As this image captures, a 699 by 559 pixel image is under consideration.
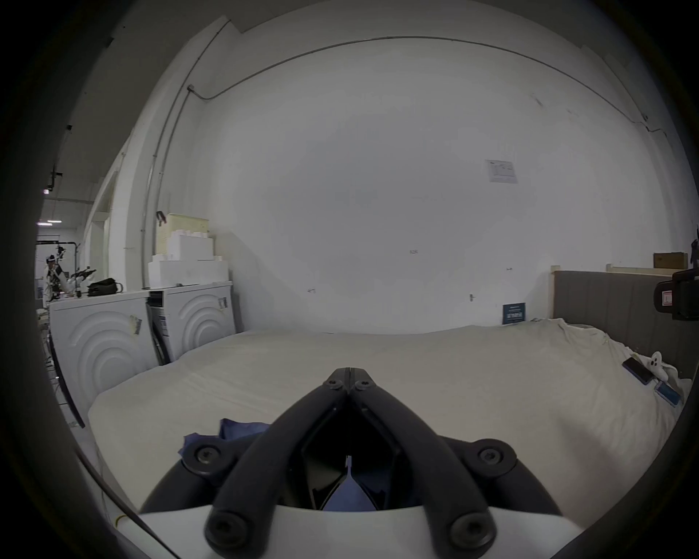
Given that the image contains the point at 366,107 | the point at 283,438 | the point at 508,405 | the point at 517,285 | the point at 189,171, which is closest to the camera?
the point at 283,438

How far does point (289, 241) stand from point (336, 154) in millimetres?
667

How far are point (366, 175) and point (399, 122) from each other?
1.576 feet

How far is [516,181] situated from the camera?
0.957 meters

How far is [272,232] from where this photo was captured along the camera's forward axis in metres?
1.352

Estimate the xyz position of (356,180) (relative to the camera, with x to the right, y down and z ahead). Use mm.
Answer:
(39, -624, 1198)

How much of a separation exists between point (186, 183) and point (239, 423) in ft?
7.799

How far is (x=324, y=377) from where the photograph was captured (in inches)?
25.76

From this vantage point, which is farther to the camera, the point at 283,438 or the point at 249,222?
the point at 249,222

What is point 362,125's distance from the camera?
3.799 feet

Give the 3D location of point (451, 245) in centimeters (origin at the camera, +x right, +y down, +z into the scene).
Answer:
(58.8, -19.9, 109.8)

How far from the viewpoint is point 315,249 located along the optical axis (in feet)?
4.219

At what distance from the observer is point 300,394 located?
549mm

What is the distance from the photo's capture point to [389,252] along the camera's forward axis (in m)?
1.182

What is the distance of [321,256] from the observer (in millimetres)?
1278

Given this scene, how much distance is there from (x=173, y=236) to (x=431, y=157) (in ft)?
5.429

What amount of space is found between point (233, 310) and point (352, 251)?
106.7 cm

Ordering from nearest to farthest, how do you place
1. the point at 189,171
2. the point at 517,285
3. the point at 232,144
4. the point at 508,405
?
the point at 508,405, the point at 517,285, the point at 232,144, the point at 189,171

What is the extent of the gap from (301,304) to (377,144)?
3.840 feet

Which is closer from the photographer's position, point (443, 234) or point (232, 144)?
point (443, 234)

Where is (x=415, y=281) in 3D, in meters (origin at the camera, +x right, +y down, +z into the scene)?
(0.381, 0.006, 1.155)

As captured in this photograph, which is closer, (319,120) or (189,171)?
(319,120)

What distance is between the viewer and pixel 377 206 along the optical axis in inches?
46.50
